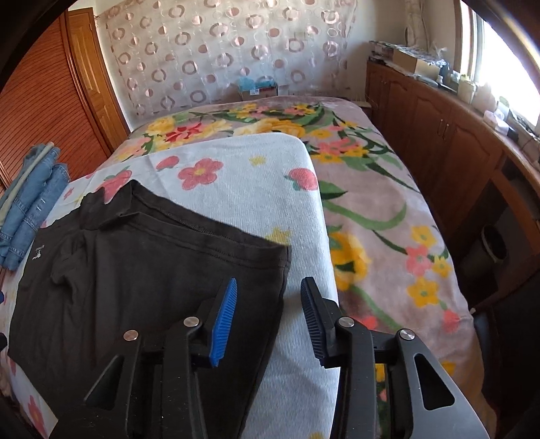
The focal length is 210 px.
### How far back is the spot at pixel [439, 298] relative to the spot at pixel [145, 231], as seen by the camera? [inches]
approx. 6.1 inches

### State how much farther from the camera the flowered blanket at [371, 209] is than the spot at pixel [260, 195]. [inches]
approx. 11.8 inches

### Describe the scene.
A dark garment is spread out on floral fabric in a room, with black gripper fingers reaching in from the bottom. Folded blue denim sits at the left, and brown wooden cabinets line the right side. A sheer curtain hangs at the back, and bright light comes in from the right.

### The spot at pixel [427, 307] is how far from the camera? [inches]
approx. 13.1 inches

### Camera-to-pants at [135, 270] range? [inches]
approx. 6.2 inches

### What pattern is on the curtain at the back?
The pale, sheer curtain has a pattern of rings or circles.

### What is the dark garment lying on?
It is lying on a light-coloured cloth with a floral print.

